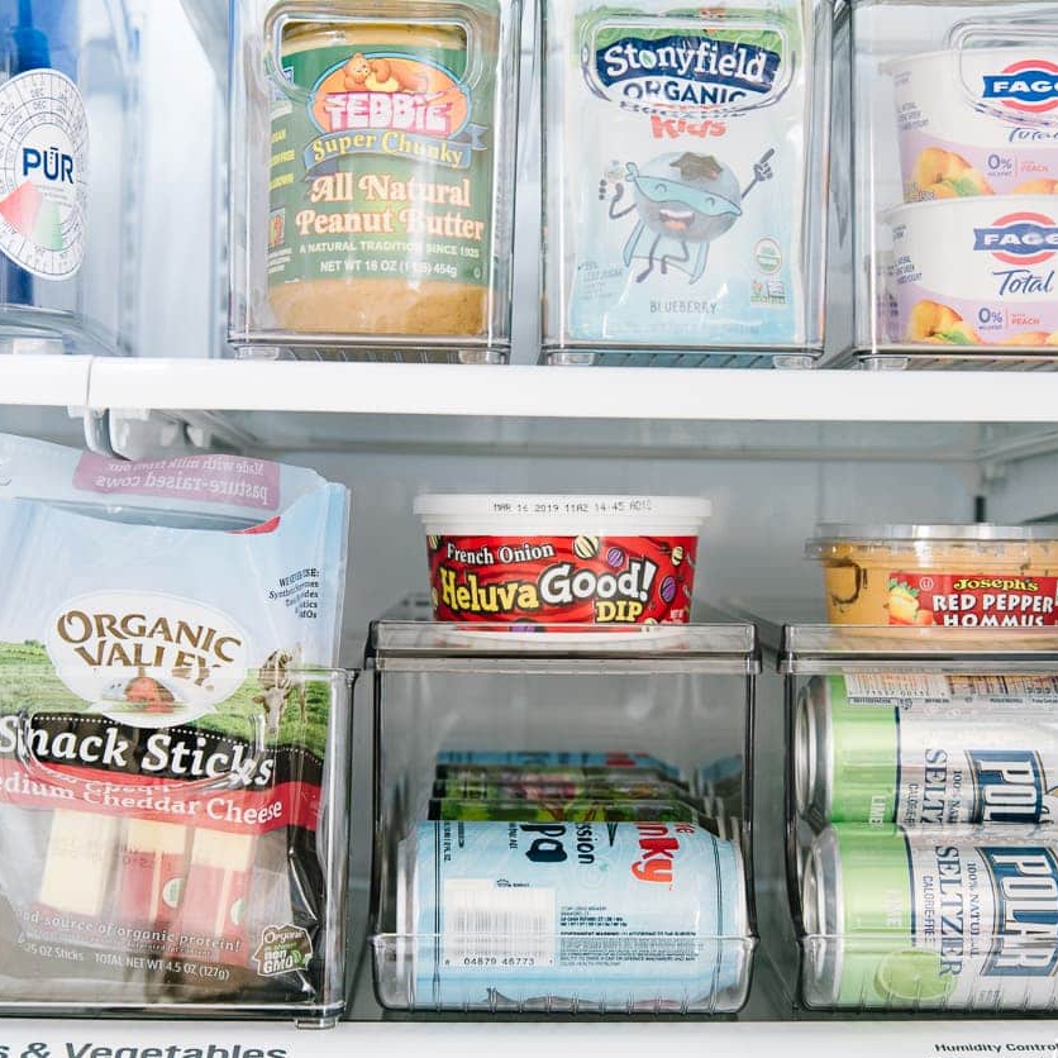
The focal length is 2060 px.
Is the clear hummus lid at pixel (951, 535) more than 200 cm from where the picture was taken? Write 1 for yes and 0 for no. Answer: 0
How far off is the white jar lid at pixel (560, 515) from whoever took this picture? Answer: 77.4 cm
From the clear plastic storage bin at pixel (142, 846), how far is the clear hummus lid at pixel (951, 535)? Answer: 32.4 cm
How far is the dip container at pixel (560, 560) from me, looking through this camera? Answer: 77.6 cm
